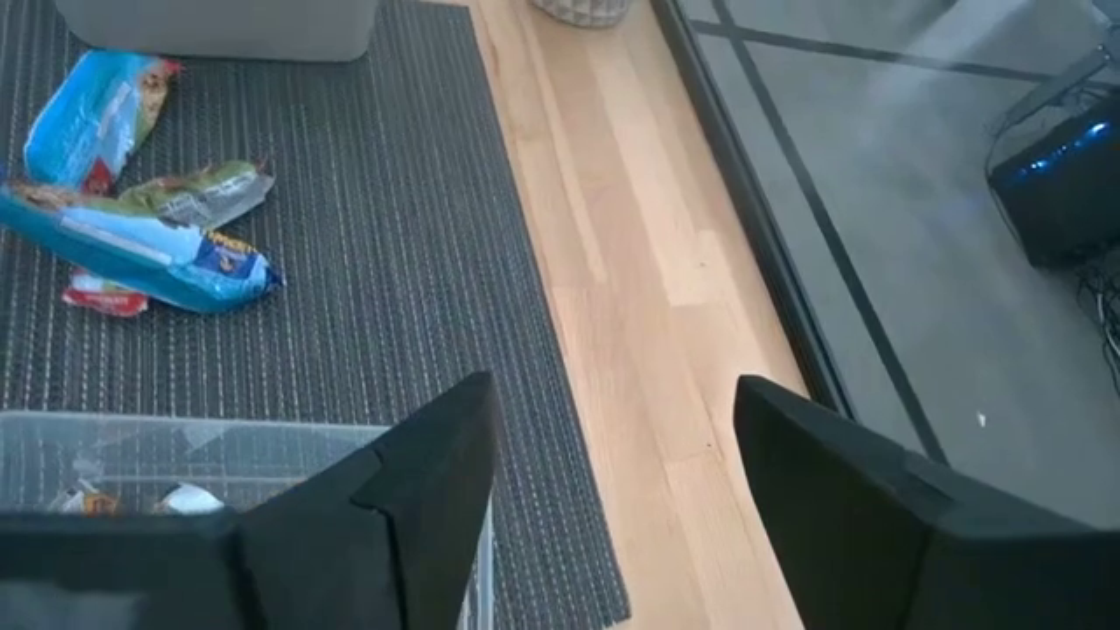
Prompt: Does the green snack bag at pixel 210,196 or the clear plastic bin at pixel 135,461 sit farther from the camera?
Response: The green snack bag.

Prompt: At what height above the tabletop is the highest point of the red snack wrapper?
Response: 2.1 centimetres.

